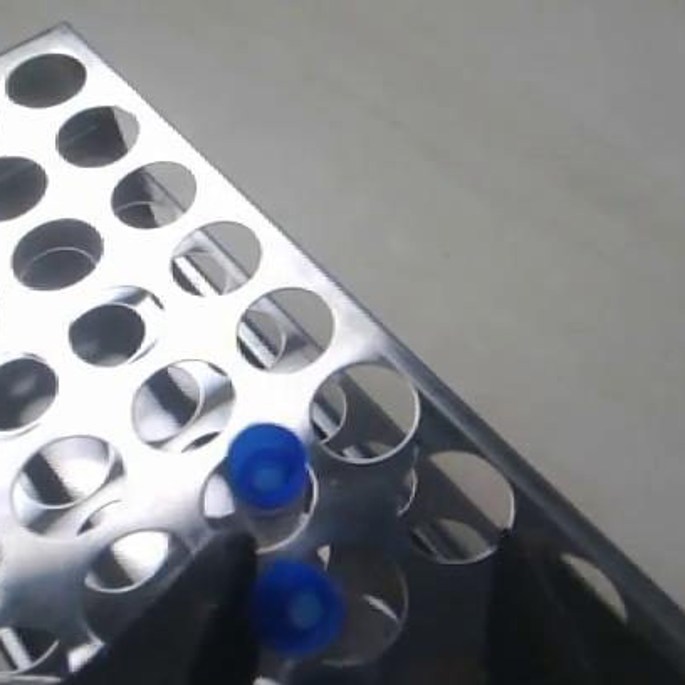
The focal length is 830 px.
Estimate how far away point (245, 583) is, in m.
0.105
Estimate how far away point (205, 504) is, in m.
0.159
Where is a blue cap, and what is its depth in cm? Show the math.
Pixel: (299, 611)
Edges: (286, 653), (308, 565)
Span in the image = √((308 − 286)² + (653 − 565)²) = 91 px
Physical span ≈ 1.2 cm
Depth = focal length × physical span / span in the image = 830 × 1.2 / 91 = 10.9 cm
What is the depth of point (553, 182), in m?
0.315
